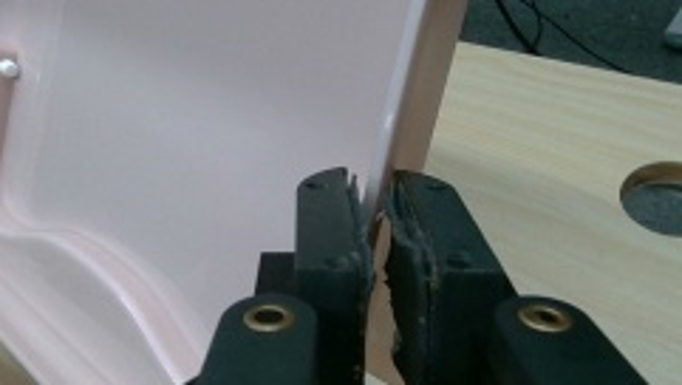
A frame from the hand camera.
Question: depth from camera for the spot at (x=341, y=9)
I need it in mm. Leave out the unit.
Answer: 162

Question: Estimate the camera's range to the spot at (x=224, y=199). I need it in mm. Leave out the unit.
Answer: 184

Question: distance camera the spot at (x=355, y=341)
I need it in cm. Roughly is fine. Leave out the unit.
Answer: 8

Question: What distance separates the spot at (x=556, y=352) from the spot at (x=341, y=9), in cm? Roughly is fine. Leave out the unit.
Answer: 12

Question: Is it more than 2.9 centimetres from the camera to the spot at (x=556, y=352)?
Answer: yes

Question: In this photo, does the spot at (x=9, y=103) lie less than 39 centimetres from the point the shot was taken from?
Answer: yes

